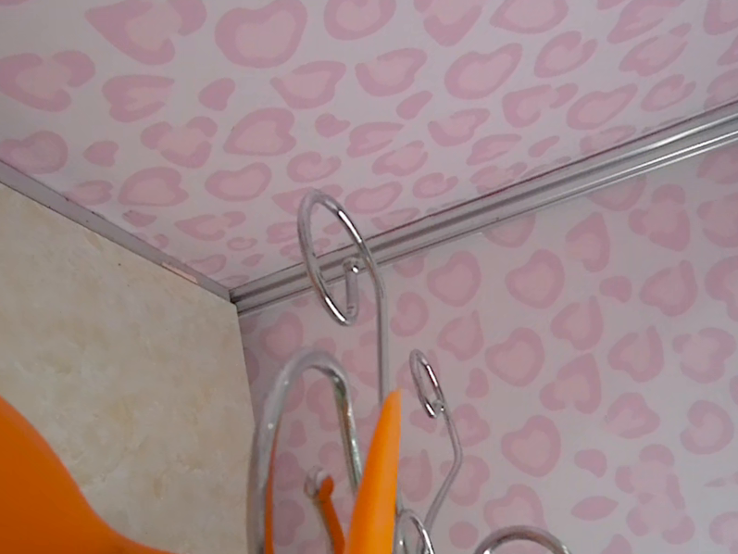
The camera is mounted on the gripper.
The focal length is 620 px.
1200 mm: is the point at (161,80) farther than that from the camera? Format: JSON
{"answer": false}
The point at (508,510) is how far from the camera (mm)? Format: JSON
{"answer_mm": 776}
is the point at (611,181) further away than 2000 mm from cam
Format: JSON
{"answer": false}
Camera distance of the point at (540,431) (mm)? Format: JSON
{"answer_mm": 792}
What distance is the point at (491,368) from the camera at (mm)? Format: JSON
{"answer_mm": 828}
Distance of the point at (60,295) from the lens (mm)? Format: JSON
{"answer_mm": 540}
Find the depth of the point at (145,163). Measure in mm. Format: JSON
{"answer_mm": 612}
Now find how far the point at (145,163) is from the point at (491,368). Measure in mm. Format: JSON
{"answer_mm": 485}
